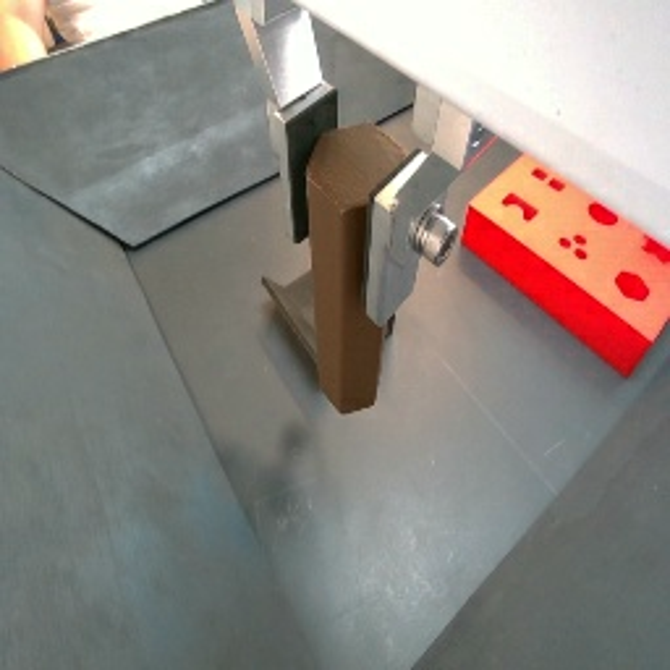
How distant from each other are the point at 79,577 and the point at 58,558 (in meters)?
0.015

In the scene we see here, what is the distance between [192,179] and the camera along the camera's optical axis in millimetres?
591

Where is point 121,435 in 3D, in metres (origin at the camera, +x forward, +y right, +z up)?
(0.341, -0.173, -0.064)

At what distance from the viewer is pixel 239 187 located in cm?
61.7

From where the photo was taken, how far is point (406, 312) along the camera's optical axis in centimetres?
50.0

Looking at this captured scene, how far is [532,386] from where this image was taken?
17.53 inches

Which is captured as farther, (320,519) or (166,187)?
(166,187)

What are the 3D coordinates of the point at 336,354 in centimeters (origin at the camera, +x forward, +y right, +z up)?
(16.4, 0.4, -0.6)

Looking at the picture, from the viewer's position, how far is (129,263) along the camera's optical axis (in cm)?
55.3

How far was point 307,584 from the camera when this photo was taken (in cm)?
35.2

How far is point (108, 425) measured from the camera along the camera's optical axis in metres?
0.340

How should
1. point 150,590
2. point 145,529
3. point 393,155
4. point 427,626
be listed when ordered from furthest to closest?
point 427,626, point 145,529, point 150,590, point 393,155

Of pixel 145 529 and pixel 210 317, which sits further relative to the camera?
pixel 210 317

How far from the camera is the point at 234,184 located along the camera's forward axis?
2.014 feet

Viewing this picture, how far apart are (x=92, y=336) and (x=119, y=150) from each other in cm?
25.1

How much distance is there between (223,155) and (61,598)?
1.601 ft

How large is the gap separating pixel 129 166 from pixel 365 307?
1.742 ft

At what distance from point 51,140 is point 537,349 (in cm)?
63.9

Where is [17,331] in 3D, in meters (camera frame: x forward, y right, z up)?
(0.344, -0.264, 0.002)

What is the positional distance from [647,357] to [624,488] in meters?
0.183

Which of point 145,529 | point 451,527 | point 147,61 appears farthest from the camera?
point 147,61

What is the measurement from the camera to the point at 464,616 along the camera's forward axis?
0.324 meters

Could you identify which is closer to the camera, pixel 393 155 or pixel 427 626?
pixel 393 155
